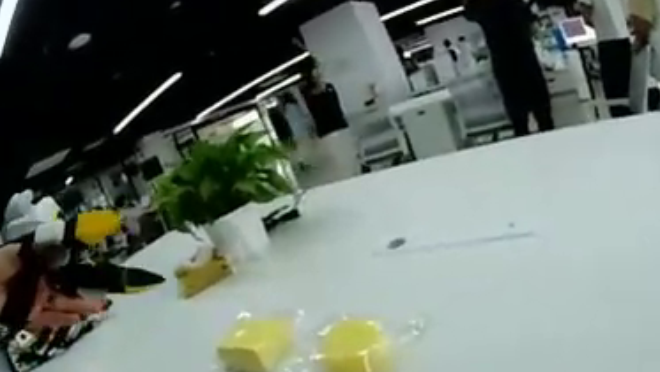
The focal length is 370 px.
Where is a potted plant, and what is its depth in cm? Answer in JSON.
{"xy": [211, 192], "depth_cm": 81.8}
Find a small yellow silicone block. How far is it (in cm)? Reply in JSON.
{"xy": [259, 342], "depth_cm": 46.4}
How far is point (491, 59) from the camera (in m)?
2.35
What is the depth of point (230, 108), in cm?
542.3
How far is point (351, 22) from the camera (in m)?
5.05
